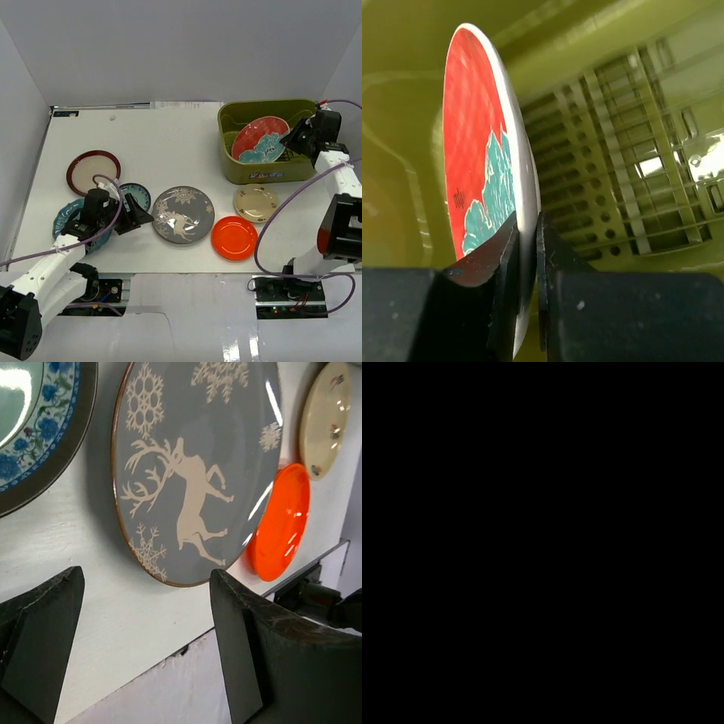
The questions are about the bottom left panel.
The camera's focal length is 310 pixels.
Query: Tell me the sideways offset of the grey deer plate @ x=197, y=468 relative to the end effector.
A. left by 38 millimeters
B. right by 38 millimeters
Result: B
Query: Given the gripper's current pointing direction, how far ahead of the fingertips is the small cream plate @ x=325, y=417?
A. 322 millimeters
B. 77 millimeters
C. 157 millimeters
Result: A
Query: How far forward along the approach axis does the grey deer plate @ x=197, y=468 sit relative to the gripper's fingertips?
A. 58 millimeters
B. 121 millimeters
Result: B
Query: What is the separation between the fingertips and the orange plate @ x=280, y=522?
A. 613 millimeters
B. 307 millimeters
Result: B
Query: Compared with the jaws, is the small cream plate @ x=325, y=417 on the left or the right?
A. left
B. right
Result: B
